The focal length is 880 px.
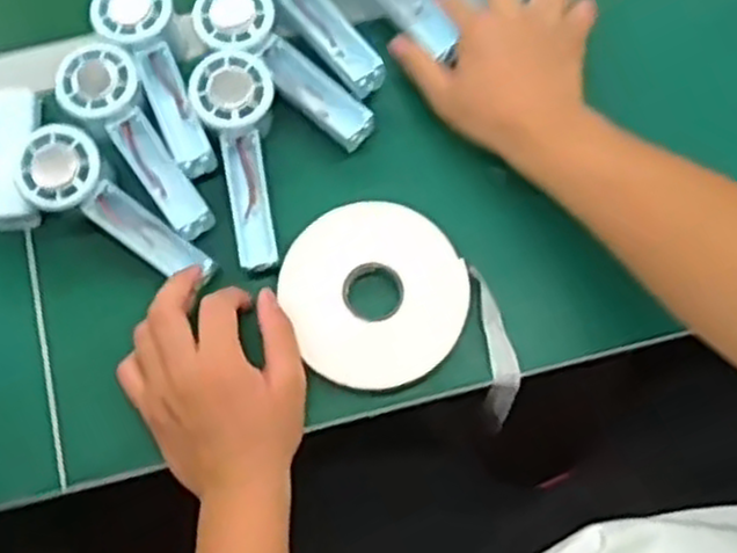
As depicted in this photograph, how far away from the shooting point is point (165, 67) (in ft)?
2.121

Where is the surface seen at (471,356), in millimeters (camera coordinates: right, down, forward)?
(71, 55, 609)

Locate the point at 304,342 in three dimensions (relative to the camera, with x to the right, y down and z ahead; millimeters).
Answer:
(-44, 45, 604)

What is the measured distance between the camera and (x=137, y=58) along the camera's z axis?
0.634 meters

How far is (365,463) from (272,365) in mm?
168

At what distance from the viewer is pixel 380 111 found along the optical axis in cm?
67.4

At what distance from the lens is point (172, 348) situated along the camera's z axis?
56.6cm

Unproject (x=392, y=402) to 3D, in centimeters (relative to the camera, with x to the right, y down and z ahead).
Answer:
(1.6, 8.6, 60.5)

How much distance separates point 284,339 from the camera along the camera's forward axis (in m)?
0.591

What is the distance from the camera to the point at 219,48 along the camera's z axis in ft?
2.038

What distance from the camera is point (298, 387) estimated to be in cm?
58.6

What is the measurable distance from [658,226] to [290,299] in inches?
9.77

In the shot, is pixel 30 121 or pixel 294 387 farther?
pixel 30 121

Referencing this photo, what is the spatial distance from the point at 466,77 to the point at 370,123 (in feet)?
0.250

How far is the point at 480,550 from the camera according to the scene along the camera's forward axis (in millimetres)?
703

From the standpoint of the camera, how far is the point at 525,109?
23.29 inches

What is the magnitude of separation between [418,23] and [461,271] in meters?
0.188

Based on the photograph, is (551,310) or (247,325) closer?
(247,325)

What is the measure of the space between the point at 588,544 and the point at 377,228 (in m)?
0.248

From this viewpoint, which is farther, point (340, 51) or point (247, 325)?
point (340, 51)

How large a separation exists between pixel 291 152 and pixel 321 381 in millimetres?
182
